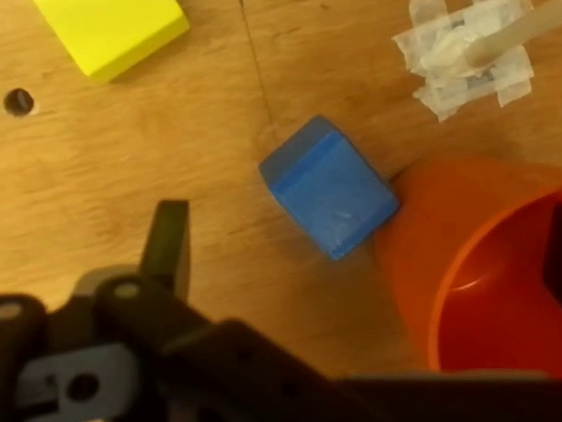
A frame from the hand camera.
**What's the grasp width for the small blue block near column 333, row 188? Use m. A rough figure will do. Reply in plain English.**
The width across the small blue block near column 333, row 188 works out to 0.03 m.

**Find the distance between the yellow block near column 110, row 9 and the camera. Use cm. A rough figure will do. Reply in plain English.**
Looking through the camera, the yellow block near column 110, row 9 is about 19 cm away.

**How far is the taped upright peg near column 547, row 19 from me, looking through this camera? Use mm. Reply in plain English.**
The camera is separated from the taped upright peg near column 547, row 19 by 167 mm.

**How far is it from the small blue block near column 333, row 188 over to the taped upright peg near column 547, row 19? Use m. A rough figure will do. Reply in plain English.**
The 3D distance between the small blue block near column 333, row 188 and the taped upright peg near column 547, row 19 comes to 0.08 m.

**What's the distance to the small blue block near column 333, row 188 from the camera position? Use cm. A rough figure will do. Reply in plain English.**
From the lens, the small blue block near column 333, row 188 is about 21 cm away.

